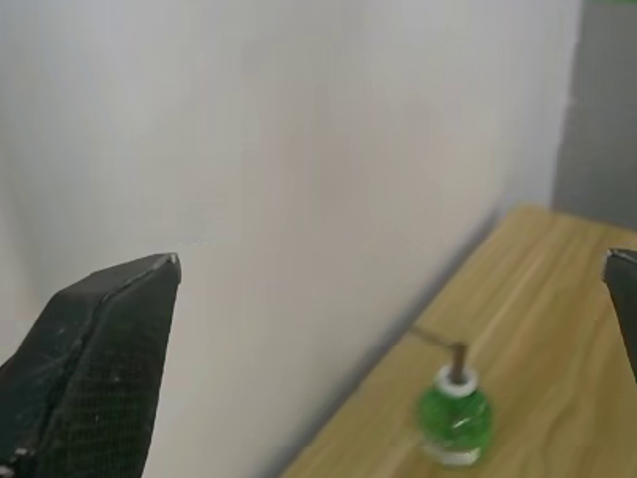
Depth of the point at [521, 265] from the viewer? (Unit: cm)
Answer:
Estimated at 52.2 centimetres.
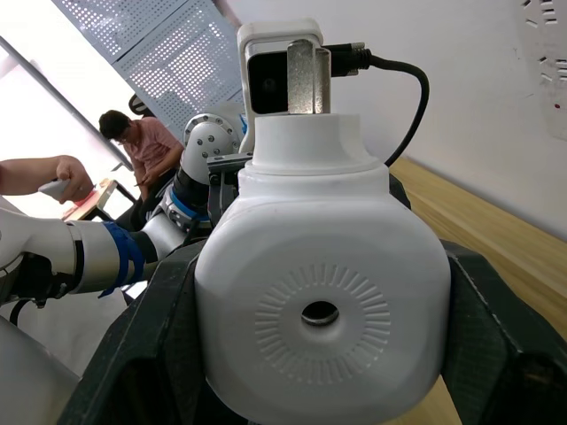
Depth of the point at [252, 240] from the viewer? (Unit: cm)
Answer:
Estimated at 7.0 centimetres.
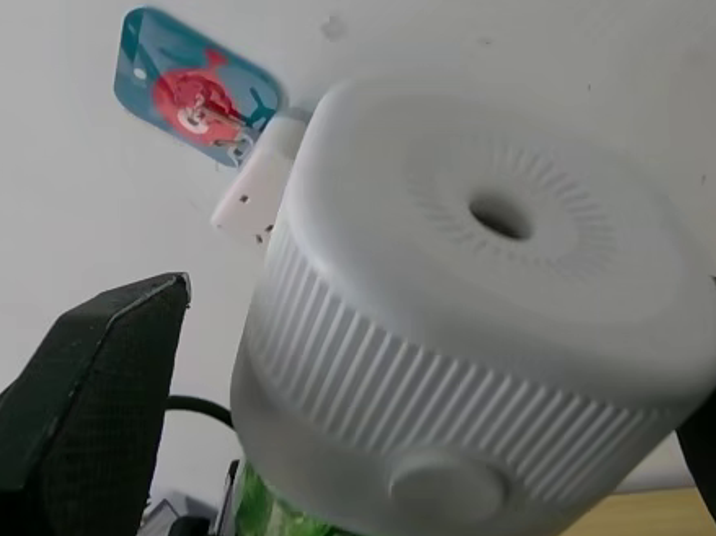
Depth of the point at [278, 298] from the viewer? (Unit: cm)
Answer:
Estimated at 7.2 centimetres.
